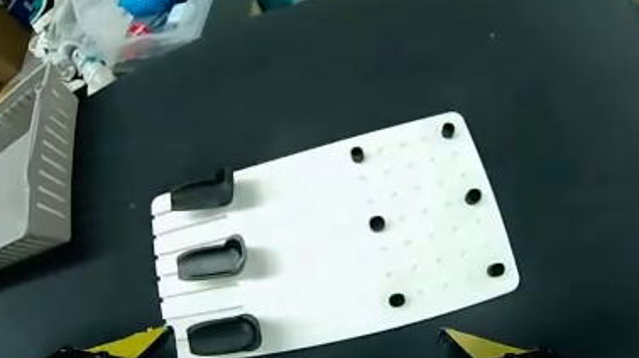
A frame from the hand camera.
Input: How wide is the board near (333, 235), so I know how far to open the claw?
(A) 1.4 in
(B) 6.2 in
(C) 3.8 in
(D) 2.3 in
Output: (B) 6.2 in
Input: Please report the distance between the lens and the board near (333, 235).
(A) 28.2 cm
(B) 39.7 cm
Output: (A) 28.2 cm
